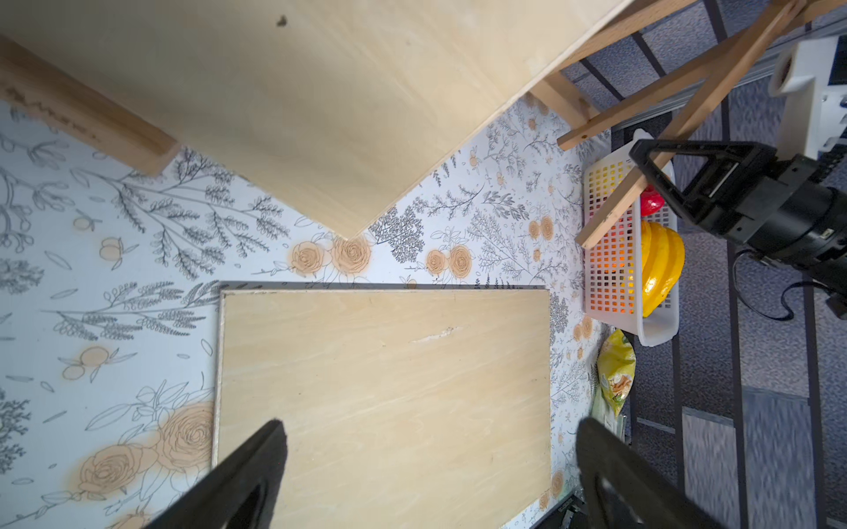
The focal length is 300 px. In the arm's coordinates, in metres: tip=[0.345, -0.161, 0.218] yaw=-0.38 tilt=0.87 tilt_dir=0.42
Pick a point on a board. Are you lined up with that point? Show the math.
Board: pixel (401, 381)
Where the gripper would land if lowered vertically: (279, 352)
Offset right in the picture ≈ 0.121 m
Offset up in the picture ≈ -0.041 m
Picture right, in the arm's axes = (cos(yaw), sin(yaw)) = (cos(-0.38), sin(-0.38)) = (0.929, -0.371)
Picture up, in the arm's axes = (-sin(yaw), cos(yaw)) = (0.371, 0.929)
Move = offset right × picture right + offset up × picture up = 0.121 × (0.929, -0.371) + (-0.041) × (0.371, 0.929) = (0.097, -0.083) m
New position = tip + move = (0.345, -0.161) + (0.097, -0.083) = (0.442, -0.244) m
Distance to move = √(0.097² + (-0.083)²) = 0.128 m
Lined up (within 0.02 m)? 0.128 ≥ 0.02, so no
